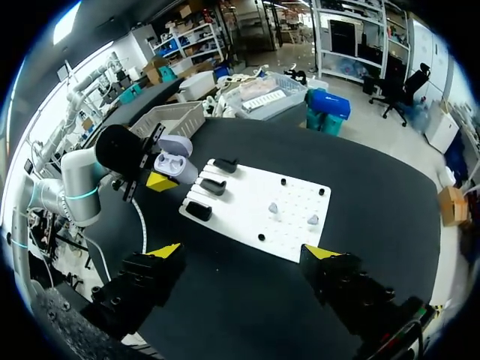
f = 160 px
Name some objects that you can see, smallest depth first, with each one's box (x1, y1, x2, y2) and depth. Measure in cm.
white pegboard: [179, 159, 332, 262]; 28.8 cm
black plastic clip: [185, 201, 212, 222]; 29.5 cm
black plastic clip: [200, 178, 226, 196]; 30.8 cm
black plastic clip: [213, 159, 238, 173]; 33.7 cm
white plastic basket: [130, 101, 205, 138]; 42.4 cm
white plastic basket: [224, 73, 308, 120]; 67.6 cm
blue box: [310, 89, 351, 120]; 98.6 cm

